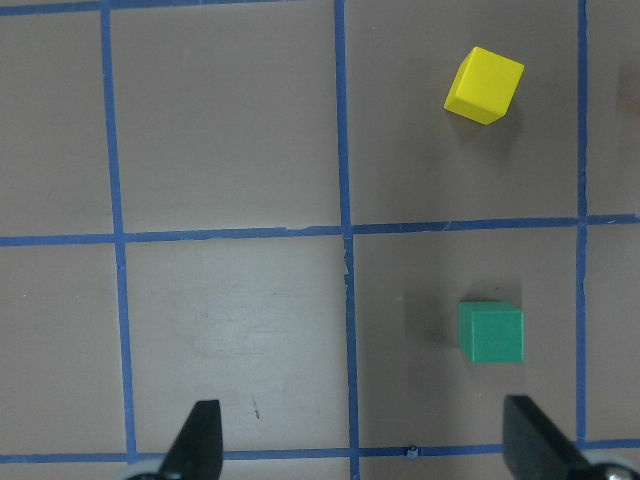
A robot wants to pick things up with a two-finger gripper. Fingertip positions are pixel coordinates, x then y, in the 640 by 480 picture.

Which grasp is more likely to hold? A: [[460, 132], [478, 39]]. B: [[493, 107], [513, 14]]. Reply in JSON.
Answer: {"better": "A", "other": "finger_hits_object"}

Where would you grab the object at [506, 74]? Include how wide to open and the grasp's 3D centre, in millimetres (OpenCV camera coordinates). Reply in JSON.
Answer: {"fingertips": [[444, 77], [515, 102]], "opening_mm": 71, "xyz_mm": [150, -145, 440]}

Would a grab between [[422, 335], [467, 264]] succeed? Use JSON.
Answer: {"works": false, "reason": "misses"}

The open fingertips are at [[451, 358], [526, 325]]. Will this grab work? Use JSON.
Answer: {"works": true}

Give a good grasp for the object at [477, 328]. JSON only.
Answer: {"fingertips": [[446, 327], [527, 330]]}

